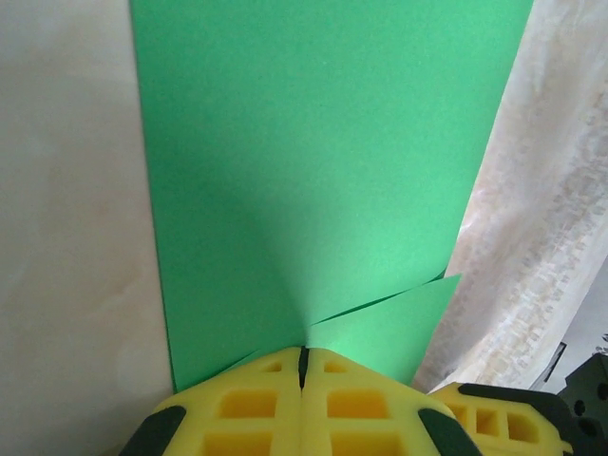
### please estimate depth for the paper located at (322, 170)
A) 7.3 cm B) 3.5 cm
A) 7.3 cm

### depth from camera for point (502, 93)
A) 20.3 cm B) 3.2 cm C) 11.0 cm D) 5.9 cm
C) 11.0 cm

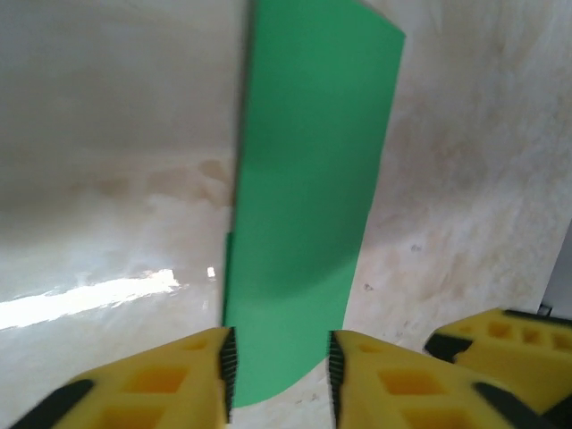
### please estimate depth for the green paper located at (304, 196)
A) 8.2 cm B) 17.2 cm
B) 17.2 cm

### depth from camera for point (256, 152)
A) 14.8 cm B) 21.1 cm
A) 14.8 cm

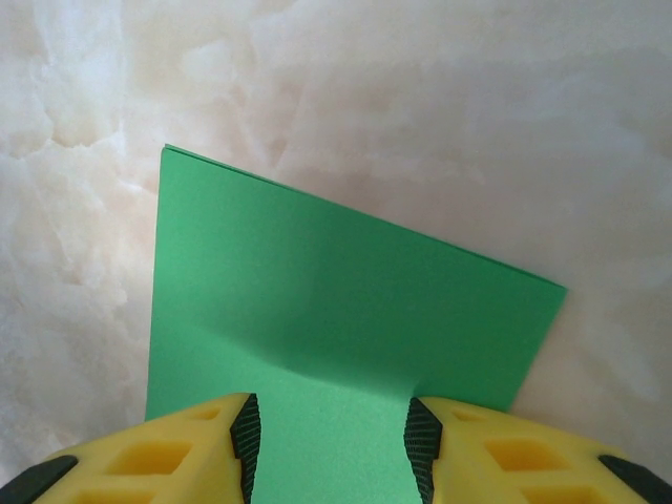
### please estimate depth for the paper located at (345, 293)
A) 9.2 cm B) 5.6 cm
A) 9.2 cm

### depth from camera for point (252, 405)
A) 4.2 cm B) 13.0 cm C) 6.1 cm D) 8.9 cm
D) 8.9 cm

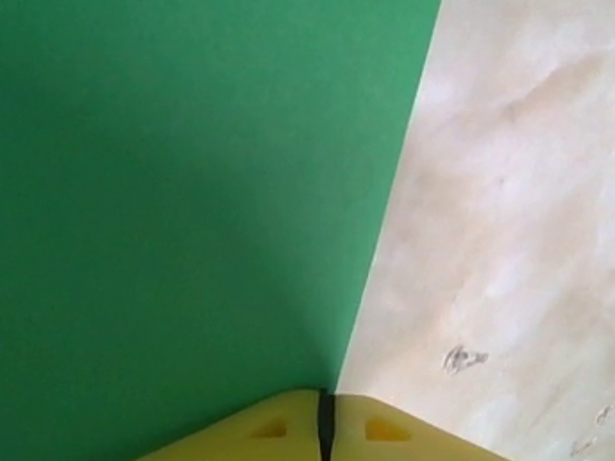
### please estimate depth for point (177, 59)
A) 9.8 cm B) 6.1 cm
B) 6.1 cm

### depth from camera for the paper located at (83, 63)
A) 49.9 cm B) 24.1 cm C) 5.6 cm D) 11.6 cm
C) 5.6 cm

